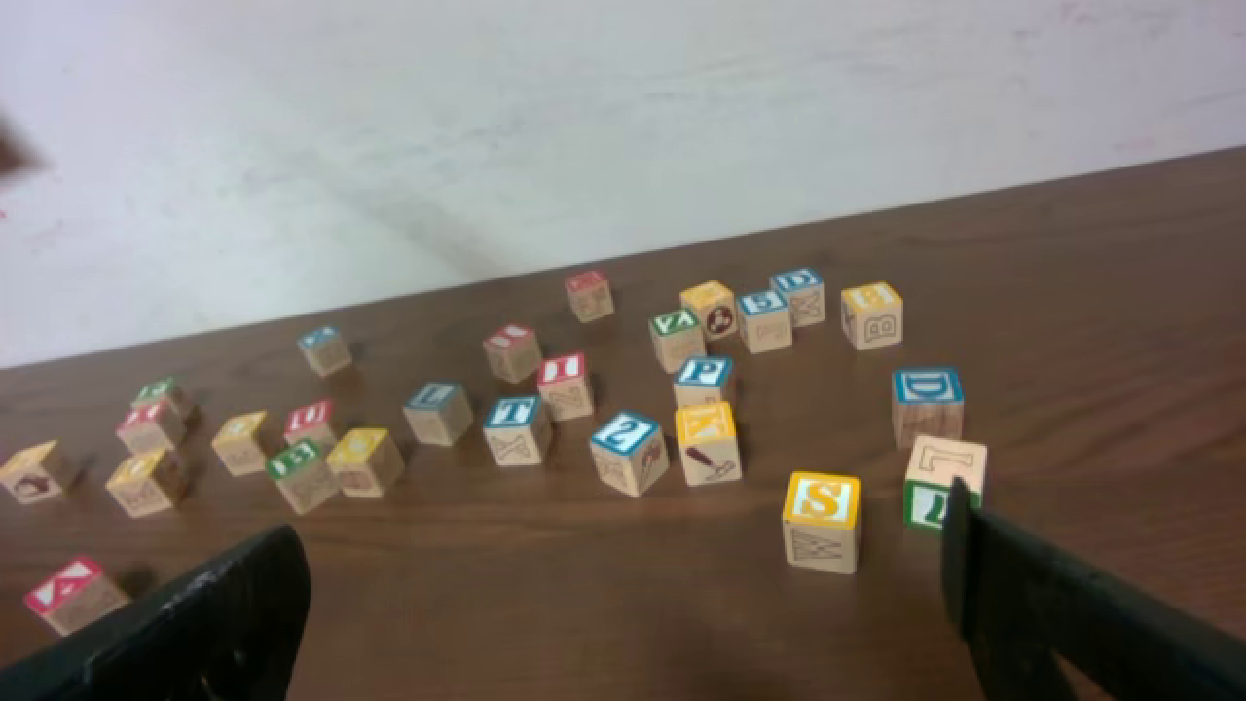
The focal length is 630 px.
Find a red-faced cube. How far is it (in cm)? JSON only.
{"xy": [565, 388], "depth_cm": 40.1}
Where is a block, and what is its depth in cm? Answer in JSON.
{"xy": [824, 495], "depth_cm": 27.3}
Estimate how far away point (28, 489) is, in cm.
46.2
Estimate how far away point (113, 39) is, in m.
0.547
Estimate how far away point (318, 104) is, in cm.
56.6
